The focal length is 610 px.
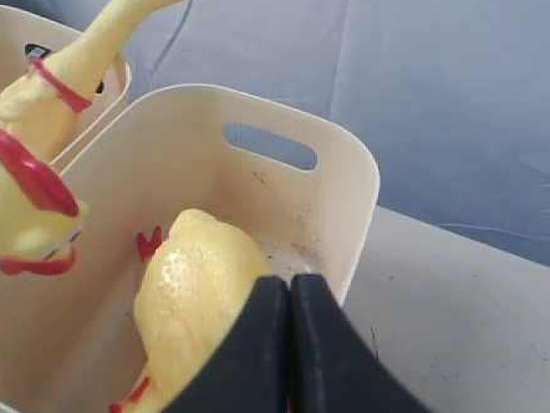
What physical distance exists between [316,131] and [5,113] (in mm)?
196

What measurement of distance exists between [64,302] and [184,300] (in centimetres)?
11.7

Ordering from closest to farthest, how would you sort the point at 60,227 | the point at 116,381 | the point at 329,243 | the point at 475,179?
the point at 60,227, the point at 116,381, the point at 329,243, the point at 475,179

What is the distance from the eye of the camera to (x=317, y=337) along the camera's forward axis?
9.2 cm

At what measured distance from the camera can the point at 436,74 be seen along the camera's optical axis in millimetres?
569

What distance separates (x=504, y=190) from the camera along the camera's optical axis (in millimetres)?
629

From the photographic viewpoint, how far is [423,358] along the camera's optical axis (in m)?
0.46

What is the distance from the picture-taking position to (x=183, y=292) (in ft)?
1.08

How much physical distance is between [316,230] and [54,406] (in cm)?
21.5

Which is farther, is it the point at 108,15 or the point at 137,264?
the point at 137,264

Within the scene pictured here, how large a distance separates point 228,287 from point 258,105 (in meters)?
0.15

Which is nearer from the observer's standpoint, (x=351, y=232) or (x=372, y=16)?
(x=351, y=232)

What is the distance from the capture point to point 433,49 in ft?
1.81

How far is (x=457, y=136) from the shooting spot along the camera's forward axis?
608 mm

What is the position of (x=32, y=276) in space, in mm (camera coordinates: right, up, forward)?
(-139, -40, 362)

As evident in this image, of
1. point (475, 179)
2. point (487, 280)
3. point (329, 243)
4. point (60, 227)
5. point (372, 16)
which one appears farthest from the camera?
point (475, 179)

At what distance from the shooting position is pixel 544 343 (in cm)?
48.1

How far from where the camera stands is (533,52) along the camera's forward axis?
51.3 cm

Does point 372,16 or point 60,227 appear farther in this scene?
point 372,16

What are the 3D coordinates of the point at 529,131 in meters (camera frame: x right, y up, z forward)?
(0.238, 0.071, 0.568)

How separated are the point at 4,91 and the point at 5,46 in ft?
0.33

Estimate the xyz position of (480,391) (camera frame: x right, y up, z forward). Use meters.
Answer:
(0.147, -0.131, 0.450)

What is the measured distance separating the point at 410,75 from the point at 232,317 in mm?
364
